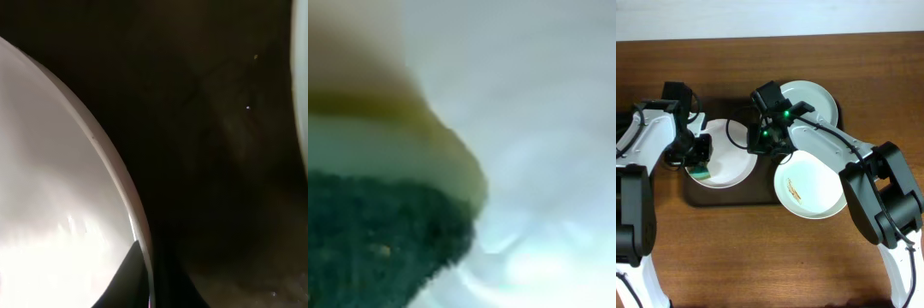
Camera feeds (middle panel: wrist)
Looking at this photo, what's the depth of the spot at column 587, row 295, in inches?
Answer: It's about 4.7 inches away.
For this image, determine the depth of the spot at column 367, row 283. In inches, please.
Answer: Somewhere near 3.1 inches.
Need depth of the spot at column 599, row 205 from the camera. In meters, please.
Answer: It's about 0.114 meters away.
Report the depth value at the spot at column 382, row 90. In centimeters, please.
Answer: 8.9 centimeters or so.
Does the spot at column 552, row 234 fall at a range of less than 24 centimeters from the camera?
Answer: yes
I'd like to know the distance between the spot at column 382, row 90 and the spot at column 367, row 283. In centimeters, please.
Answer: About 2.7 centimeters.
